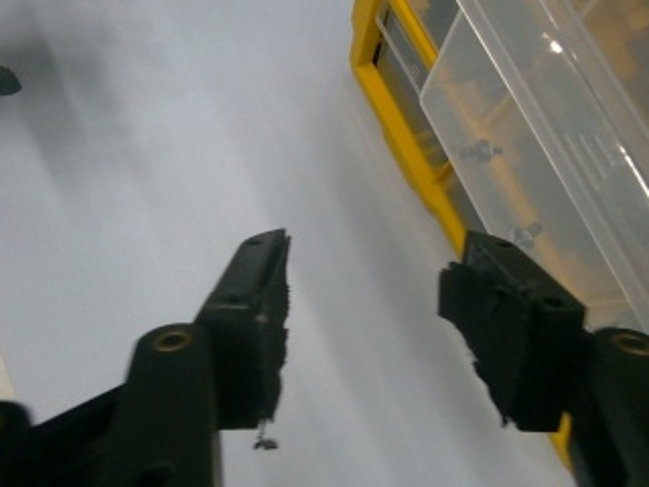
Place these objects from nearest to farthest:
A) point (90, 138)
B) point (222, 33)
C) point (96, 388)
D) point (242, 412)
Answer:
point (242, 412) < point (96, 388) < point (90, 138) < point (222, 33)

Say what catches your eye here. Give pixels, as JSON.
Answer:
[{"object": "tiny screw", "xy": [264, 443]}, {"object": "drawer", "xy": [601, 130]}]

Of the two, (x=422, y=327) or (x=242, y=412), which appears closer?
(x=242, y=412)

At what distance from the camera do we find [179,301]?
358mm

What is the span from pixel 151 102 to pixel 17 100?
11.4 cm

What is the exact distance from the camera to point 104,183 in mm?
374

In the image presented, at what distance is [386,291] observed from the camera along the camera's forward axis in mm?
370

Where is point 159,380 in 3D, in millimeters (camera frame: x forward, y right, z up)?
(63, -24, -20)

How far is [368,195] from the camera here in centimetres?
38.7

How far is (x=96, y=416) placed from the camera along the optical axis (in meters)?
0.067

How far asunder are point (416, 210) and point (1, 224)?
347mm

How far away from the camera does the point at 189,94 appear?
39.6 cm

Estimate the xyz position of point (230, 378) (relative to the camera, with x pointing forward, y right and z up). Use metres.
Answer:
(0.079, -0.017, -0.024)

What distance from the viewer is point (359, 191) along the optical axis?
38.7 cm

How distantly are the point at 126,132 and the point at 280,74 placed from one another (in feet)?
0.480

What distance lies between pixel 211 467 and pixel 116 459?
11 millimetres

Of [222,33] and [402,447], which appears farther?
[222,33]

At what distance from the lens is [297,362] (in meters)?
0.354
